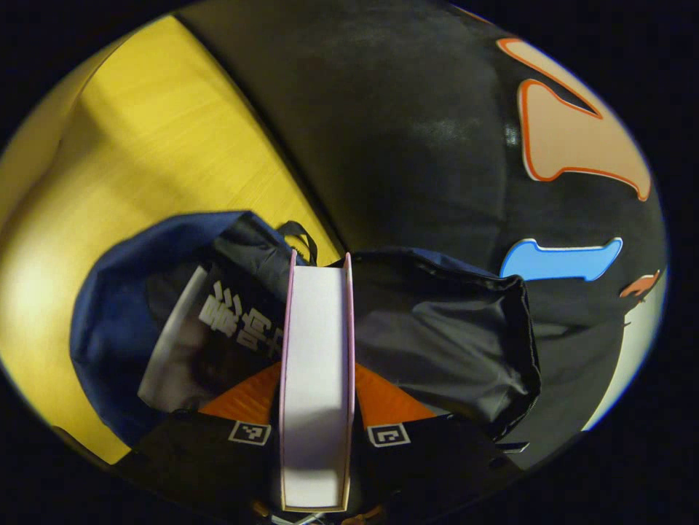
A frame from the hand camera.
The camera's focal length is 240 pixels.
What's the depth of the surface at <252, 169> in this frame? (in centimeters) 25.7
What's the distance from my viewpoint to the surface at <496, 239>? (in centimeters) 27.9
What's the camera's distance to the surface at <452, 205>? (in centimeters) 26.5
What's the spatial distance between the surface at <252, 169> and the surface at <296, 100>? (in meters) 0.116
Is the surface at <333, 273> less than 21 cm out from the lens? yes
